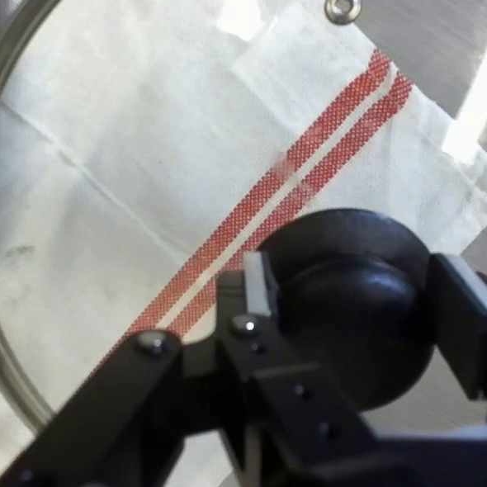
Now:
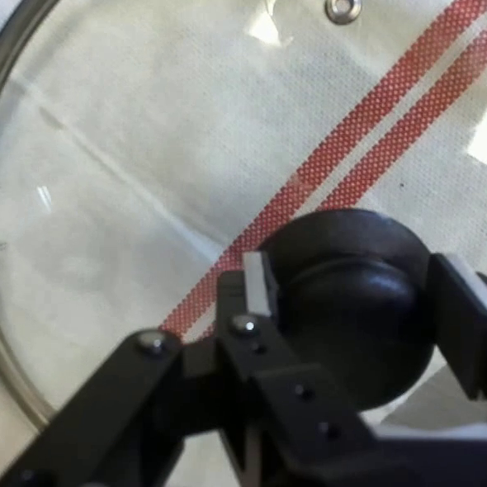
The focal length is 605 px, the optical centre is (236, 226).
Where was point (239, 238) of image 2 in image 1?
[200, 249]
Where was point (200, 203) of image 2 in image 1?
[170, 222]
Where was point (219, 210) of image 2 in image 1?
[184, 224]
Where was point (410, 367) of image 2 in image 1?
on the gripper
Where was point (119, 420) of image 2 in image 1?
on the gripper
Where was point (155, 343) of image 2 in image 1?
on the gripper
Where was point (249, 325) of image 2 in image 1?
on the gripper
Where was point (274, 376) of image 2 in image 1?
on the gripper
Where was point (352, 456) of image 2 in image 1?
on the gripper
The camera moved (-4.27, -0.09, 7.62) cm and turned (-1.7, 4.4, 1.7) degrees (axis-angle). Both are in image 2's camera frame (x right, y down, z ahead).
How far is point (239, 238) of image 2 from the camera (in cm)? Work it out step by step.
In image 1: (200, 249)
Lens distortion: small
With the camera's turn undone = (200, 249) rotated by (1.7, -4.4, -1.7) degrees = (154, 233)
Disparity in x = 154 − 239 = -85 px
Pixels from centre = 154 − 236 = -82 px
Depth = (focal length × move right − pixels from centre × move ahead) / disparity = (605 × (-4.27) − (-82) × 7.62) / (-85) = (-2583.35 − (-624.84)) / (-85) = -1958.51 / (-85) = 23.0 cm
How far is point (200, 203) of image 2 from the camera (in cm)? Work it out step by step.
In image 1: (170, 222)
Lens distortion: small
With the camera's turn undone = (170, 222) rotated by (1.7, -4.4, -1.7) degrees = (122, 207)
Disparity in x = 122 − 200 = -78 px
Pixels from centre = 122 − 236 = -114 px
Depth = (focal length × move right − pixels from centre × move ahead) / disparity = (605 × (-4.27) − (-114) × 7.62) / (-78) = (-2583.35 − (-868.68)) / (-78) = -1714.67 / (-78) = 22.0 cm
